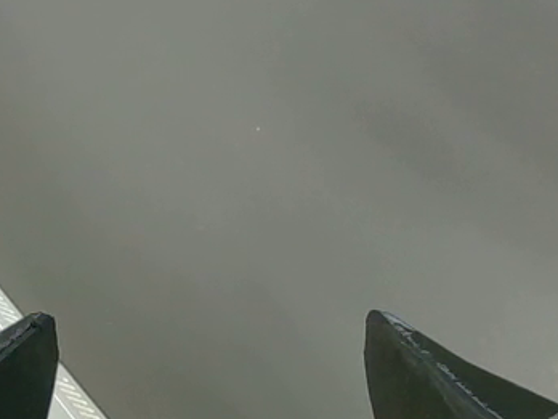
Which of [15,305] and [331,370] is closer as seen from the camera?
[331,370]

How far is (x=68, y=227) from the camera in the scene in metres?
0.39

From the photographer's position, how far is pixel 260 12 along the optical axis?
0.37 m

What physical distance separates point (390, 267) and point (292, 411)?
0.306ft

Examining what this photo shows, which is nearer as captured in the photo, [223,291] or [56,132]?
[223,291]

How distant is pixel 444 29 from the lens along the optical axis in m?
0.33

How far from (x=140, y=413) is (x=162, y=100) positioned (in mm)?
190

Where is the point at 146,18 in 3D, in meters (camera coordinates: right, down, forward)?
(-0.083, -0.119, 0.390)

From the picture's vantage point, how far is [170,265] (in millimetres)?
367

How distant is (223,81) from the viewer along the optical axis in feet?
1.21

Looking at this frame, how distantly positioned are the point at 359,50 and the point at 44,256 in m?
0.23

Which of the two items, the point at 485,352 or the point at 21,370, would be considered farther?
the point at 485,352

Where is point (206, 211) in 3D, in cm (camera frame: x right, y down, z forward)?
(-4.3, 0.1, 36.3)

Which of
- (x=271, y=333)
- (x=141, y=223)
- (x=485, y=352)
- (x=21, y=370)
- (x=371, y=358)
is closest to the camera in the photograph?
(x=21, y=370)

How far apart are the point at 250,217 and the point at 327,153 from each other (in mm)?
55

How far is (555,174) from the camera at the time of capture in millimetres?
310

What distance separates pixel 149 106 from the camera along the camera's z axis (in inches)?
15.07

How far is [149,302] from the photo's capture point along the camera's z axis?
0.37 m

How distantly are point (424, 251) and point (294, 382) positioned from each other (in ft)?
0.32

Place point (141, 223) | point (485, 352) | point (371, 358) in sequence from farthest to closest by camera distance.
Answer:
point (141, 223), point (485, 352), point (371, 358)

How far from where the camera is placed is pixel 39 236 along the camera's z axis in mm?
399

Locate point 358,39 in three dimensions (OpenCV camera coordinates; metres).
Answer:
(0.041, -0.090, 0.347)

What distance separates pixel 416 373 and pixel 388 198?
0.23 meters
